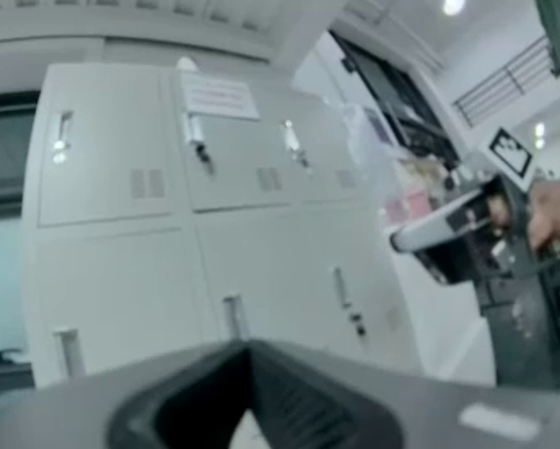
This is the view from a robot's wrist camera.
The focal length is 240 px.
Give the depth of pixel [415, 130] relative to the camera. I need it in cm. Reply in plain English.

The camera depth at pixel [415, 130] is 355.6cm.

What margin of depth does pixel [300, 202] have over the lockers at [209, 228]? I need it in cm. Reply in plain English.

The additional distance from the camera to pixel [300, 202], beyond the lockers at [209, 228], is 15.3cm.

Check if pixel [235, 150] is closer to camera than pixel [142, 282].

nope

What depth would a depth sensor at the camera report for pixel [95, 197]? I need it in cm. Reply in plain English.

Pixel [95, 197] lies at roughly 37.0cm from the camera.

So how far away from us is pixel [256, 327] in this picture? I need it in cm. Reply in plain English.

Pixel [256, 327] sits 44.9cm from the camera.

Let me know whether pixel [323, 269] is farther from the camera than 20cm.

yep

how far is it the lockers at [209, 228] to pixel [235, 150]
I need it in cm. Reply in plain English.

distance from the lockers at [209, 228] to pixel [235, 150] is roughly 21.7cm

